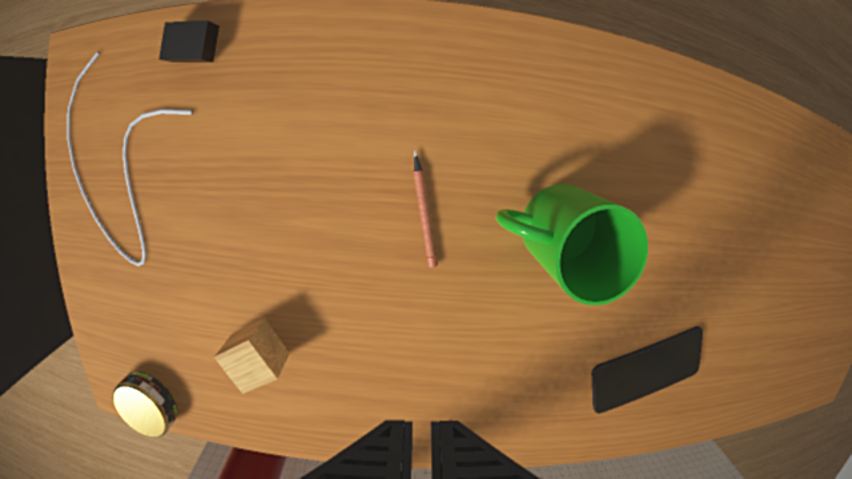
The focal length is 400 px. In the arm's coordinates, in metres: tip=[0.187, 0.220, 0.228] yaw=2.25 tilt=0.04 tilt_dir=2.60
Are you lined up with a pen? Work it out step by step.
Pen: at (425, 213)
Spot straight below the gripper: (412, 211)
Gap right in the picture ≈ 0.011 m
Gap up in the picture ≈ 0.000 m
Picture right, in the arm's axes = (cos(yaw), sin(yaw)) = (cos(2.25), sin(2.25)) = (-0.628, 0.778)
Picture up, in the arm's axes = (-sin(yaw), cos(yaw)) = (-0.778, -0.628)
Move = gap right × picture right + gap up × picture up = 0.011 × (-0.628, 0.778) + 0.000 × (-0.778, -0.628) = (-0.007, 0.009) m
Goal = tip + move = (0.187, 0.220) + (-0.007, 0.009) = (0.180, 0.229) m
Length of the move = √((-0.007)² + 0.009²) = 0.011 m
Lined up (within 0.02 m)? 0.011 < 0.02, so yes
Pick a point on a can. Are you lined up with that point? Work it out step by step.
Can: at (145, 403)
Spot straight below the gripper: (412, 211)
Gap right in the picture ≈ -0.317 m
Gap up in the picture ≈ -0.217 m
Picture right, in the arm's axes = (cos(yaw), sin(yaw)) = (cos(2.25), sin(2.25)) = (-0.628, 0.778)
Picture up, in the arm's axes = (-sin(yaw), cos(yaw)) = (-0.778, -0.628)
Move = gap right × picture right + gap up × picture up = -0.317 × (-0.628, 0.778) + (-0.217) × (-0.778, -0.628) = (0.368, -0.110) m
Goal = tip + move = (0.187, 0.220) + (0.368, -0.110) = (0.555, 0.110) m
Length of the move = √(0.368² + (-0.110)²) = 0.384 m
Lined up (within 0.02 m)? 0.384 ≥ 0.02, so no
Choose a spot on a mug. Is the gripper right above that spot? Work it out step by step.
Mug: at (590, 248)
Spot straight below the gripper: (412, 211)
Gap right in the picture ≈ 0.166 m
Gap up in the picture ≈ -0.030 m
Picture right, in the arm's axes = (cos(yaw), sin(yaw)) = (cos(2.25), sin(2.25)) = (-0.628, 0.778)
Picture up, in the arm's axes = (-sin(yaw), cos(yaw)) = (-0.778, -0.628)
Move = gap right × picture right + gap up × picture up = 0.166 × (-0.628, 0.778) + (-0.030) × (-0.778, -0.628) = (-0.081, 0.148) m
Goal = tip + move = (0.187, 0.220) + (-0.081, 0.148) = (0.106, 0.368) m
Length of the move = √((-0.081)² + 0.148²) = 0.169 m
Lined up (within 0.02 m)? 0.169 ≥ 0.02, so no
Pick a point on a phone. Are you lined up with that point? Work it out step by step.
Phone: at (646, 370)
Spot straight below the gripper: (412, 211)
Gap right in the picture ≈ 0.272 m
Gap up in the picture ≈ -0.182 m
Picture right, in the arm's axes = (cos(yaw), sin(yaw)) = (cos(2.25), sin(2.25)) = (-0.628, 0.778)
Picture up, in the arm's axes = (-sin(yaw), cos(yaw)) = (-0.778, -0.628)
Move = gap right × picture right + gap up × picture up = 0.272 × (-0.628, 0.778) + (-0.182) × (-0.778, -0.628) = (-0.029, 0.326) m
Goal = tip + move = (0.187, 0.220) + (-0.029, 0.326) = (0.158, 0.546) m
Length of the move = √((-0.029)² + 0.326²) = 0.327 m
Lined up (within 0.02 m)? 0.327 ≥ 0.02, so no
